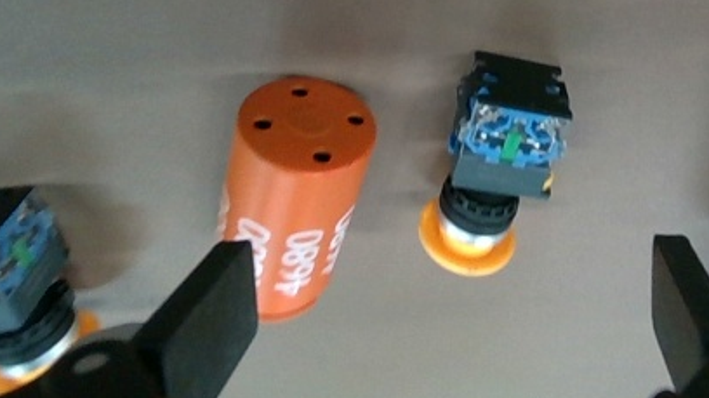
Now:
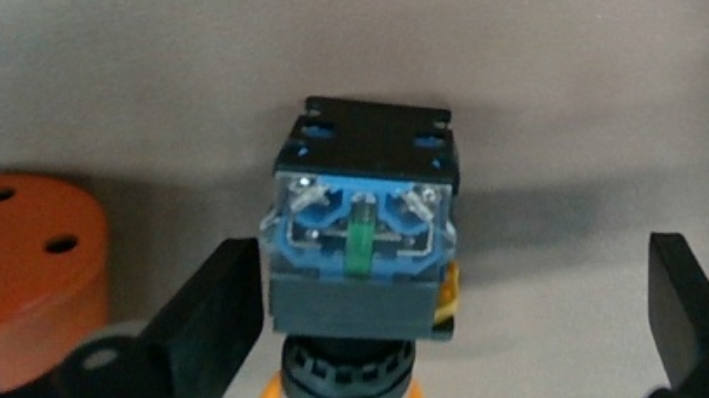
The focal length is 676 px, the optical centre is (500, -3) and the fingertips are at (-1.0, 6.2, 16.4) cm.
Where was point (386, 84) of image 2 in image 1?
[523, 47]
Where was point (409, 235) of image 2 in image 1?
[540, 142]
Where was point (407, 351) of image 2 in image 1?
[516, 202]
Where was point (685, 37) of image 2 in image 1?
out of view
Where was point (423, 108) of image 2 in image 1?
[545, 65]
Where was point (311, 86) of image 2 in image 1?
[478, 44]
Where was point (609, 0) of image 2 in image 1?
[670, 16]
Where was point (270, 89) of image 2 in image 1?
[454, 44]
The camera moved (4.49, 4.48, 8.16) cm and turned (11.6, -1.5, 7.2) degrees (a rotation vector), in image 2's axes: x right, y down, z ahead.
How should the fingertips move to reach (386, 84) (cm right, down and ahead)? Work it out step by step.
In image 1: (523, 47)
Lens distortion: small
Without the rotation = (523, 47) rotated by (-11.6, 1.5, -7.2) degrees = (557, 184)
Parallax in x = 557 − 386 = 171 px
Pixels from centre = 557 − 500 = 57 px
Depth = (focal length × move right − pixels from centre × move ahead) ÷ parallax = (676 × 4.49 − 57 × 8.16) ÷ 171 = (3035.24 − 465.12) ÷ 171 = 2570.12 ÷ 171 = 15.0 cm
Right of the camera = (x − centre x) × depth ÷ focal length = (386 − 500) × 15.0 ÷ 676 = -2.5 cm
Down from the camera = (y − centre y) × depth ÷ focal length = (84 − (-3)) × 15.0 ÷ 676 = 1.9 cm
From the fingertips = (right, down, depth) − fingertips = (-2.5, 1.9, 15.0) − (-1.0, 6.2, 16.4) = (-1.5, -4.3, -1.4) cm
Between the fingers? no
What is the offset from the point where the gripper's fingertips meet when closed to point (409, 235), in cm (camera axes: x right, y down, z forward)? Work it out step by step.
In image 1: (540, 142)
Lens distortion: small
Without the rotation = (540, 142) rotated by (-11.6, 1.5, -7.2) degrees = (589, 286)
Parallax in x = 589 − 409 = 180 px
Pixels from centre = 589 − 500 = 89 px
Depth = (focal length × move right − pixels from centre × move ahead) ÷ parallax = (676 × 4.49 − 89 × 8.16) ÷ 180 = (3035.24 − 726.24) ÷ 180 = 2309 ÷ 180 = 12.8 cm
Right of the camera = (x − centre x) × depth ÷ focal length = (409 − 500) × 12.8 ÷ 676 = -1.7 cm
Down from the camera = (y − centre y) × depth ÷ focal length = (235 − (-3)) × 12.8 ÷ 676 = 4.5 cm
From the fingertips = (right, down, depth) − fingertips = (-1.7, 4.5, 12.8) − (-1.0, 6.2, 16.4) = (-0.7, -1.7, -3.6) cm
Between the fingers? no
